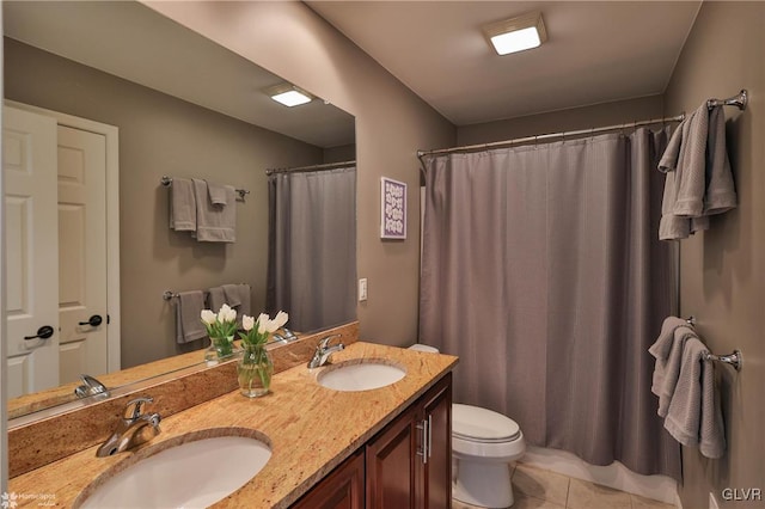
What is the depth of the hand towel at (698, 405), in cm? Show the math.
Edges: (692, 338), (704, 456)
Real span ≈ 39.4 cm
Apparent span = sqrt((704 - 692)^2 + (456 - 338)^2) = 119 px
Focal length ≈ 390 px
Distance from the camera = focal length * real span / apparent span = 390 * 39.4 / 119 = 129.1 cm
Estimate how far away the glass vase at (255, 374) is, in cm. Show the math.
Edges: (254, 344), (254, 398)
Real span ≈ 17.8 cm
Apparent span = 398 - 344 = 54 px
Distance from the camera = focal length * real span / apparent span = 390 * 17.8 / 54 = 128.6 cm
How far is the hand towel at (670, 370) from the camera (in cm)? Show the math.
Edges: (693, 324), (658, 412)
Real span ≈ 37.1 cm
Apparent span = sqrt((693 - 658)^2 + (412 - 324)^2) = 95 px
Distance from the camera = focal length * real span / apparent span = 390 * 37.1 / 95 = 152.3 cm
